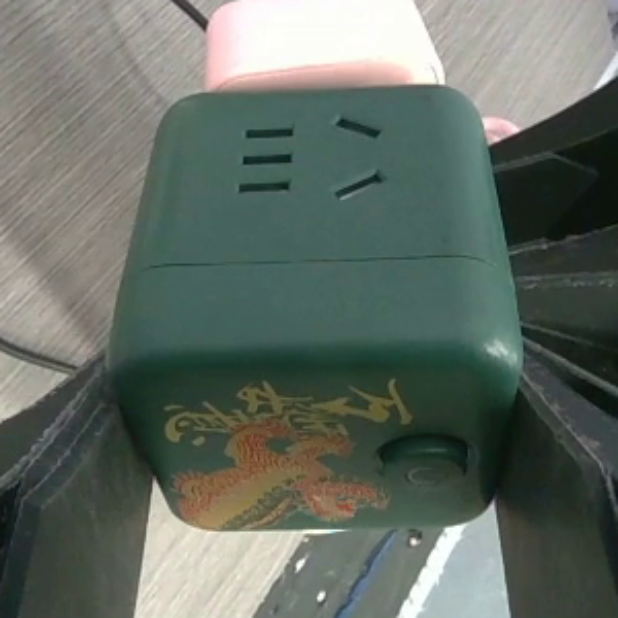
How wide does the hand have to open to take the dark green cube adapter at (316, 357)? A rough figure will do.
around 5 cm

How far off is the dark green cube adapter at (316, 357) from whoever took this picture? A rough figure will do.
around 10 cm

